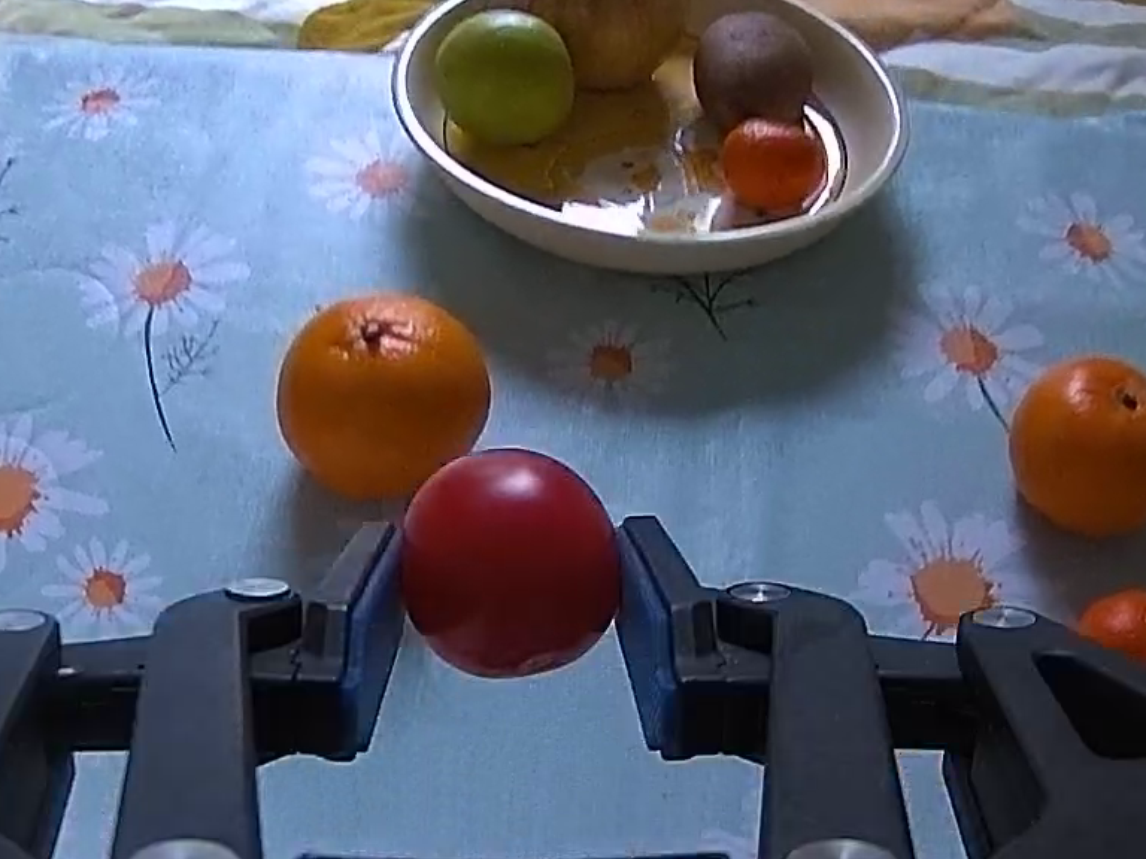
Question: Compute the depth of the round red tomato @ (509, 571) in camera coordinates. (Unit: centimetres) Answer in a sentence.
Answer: I'd say 14 centimetres.

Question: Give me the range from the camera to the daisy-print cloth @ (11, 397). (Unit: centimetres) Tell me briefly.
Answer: About 34 centimetres.

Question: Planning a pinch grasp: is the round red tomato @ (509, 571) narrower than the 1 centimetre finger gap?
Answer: No.

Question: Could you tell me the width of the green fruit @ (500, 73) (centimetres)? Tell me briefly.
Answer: Close to 5 centimetres.

